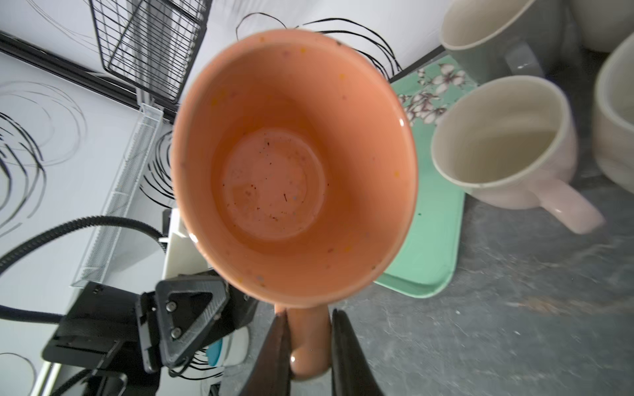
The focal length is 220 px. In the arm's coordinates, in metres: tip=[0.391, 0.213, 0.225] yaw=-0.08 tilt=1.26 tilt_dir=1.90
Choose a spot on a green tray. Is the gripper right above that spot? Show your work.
Green tray: pixel (428, 240)
Where the gripper would land: (493, 344)
Offset right in the image ~ -0.025 m
Offset up in the image ~ 0.103 m
Image right, in the arm's axes = (cos(yaw), sin(yaw)) = (cos(-0.08), sin(-0.08)) = (0.997, -0.080)
Image up, in the arm's axes = (-sin(yaw), cos(yaw)) = (0.080, 0.997)
Move = offset right * image right + offset up * image up = -0.025 * (0.997, -0.080) + 0.103 * (0.080, 0.997) = (-0.017, 0.105) m
New position = tip + move = (0.391, 0.213) + (-0.017, 0.105) = (0.374, 0.318) m
Length of the move = sqrt((-0.017)**2 + 0.105**2) = 0.106 m
Lined up (within 0.02 m)? 0.106 >= 0.02, so no
